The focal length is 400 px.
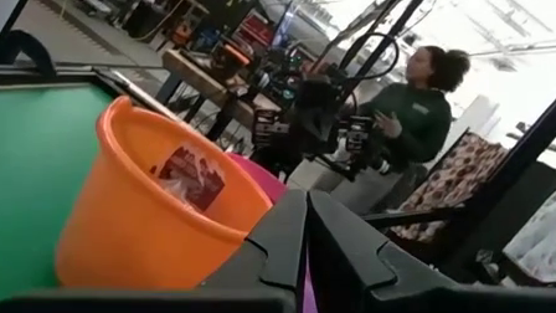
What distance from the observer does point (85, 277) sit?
291mm

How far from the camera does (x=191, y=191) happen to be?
0.405 metres

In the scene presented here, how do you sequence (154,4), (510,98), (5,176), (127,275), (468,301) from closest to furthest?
(468,301) < (127,275) < (5,176) < (510,98) < (154,4)

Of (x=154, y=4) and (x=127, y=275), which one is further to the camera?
(x=154, y=4)

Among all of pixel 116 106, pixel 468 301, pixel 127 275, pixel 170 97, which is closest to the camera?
pixel 468 301

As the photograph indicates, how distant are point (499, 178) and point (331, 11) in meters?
4.296

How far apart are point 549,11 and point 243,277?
4.315 meters

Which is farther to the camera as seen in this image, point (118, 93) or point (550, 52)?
point (550, 52)

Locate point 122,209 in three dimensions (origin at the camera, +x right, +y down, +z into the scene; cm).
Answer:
(-10.2, 3.4, 26.4)

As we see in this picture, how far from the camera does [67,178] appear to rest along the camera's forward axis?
1.462 feet

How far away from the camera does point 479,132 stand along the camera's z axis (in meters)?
4.366

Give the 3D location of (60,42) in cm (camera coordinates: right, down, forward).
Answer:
(-202.8, -105.7, 365.2)

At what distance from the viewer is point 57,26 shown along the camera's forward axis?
4.022 metres

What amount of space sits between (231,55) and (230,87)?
34.4 centimetres

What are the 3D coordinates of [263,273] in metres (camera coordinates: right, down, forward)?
(-0.002, 0.018, 0.064)

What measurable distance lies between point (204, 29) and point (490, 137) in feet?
11.598

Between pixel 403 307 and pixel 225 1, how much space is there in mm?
5175

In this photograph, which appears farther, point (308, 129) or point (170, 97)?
point (170, 97)

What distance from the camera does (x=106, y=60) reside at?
408.3 centimetres

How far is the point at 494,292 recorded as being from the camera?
37mm

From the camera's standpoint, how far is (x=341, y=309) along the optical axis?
75 millimetres

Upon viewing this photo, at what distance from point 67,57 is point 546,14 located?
4241 millimetres

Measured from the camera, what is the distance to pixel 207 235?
0.265m
